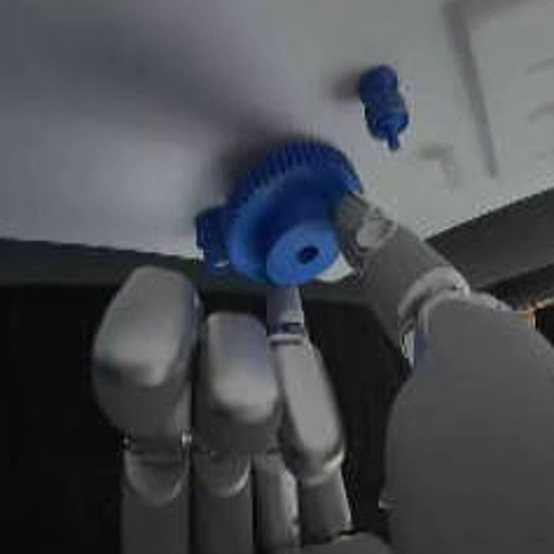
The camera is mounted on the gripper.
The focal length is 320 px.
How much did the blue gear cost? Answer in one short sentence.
I can't tell the gear's price from a photo.
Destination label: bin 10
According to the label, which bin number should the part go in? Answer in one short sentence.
The part should go in bin 10.
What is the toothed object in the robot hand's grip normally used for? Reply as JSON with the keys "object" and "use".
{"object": "gear", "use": "passing turning motion from one part of a machine to another"}
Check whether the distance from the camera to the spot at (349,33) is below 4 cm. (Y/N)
N.
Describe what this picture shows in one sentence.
A grey robotic hand holds a blue toothed gear over a pale surface, with other small blue parts nearby.
